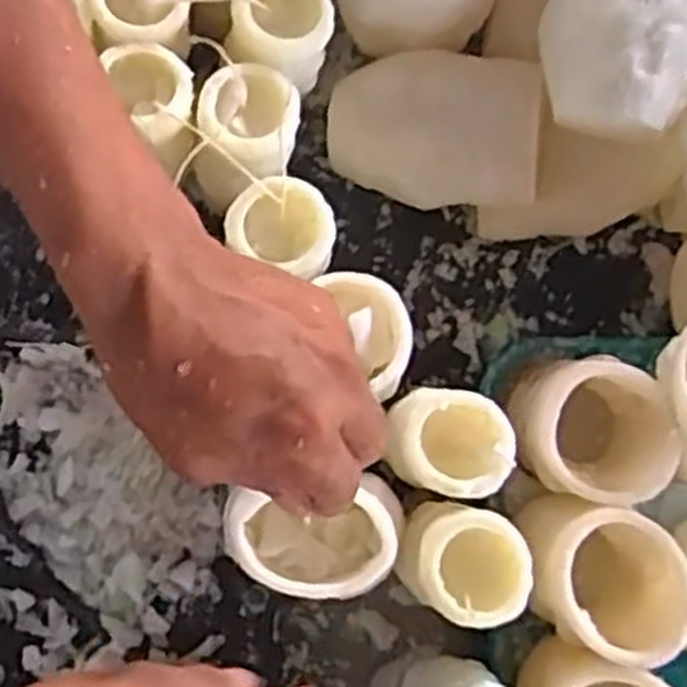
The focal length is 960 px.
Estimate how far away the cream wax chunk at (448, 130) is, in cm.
54.6
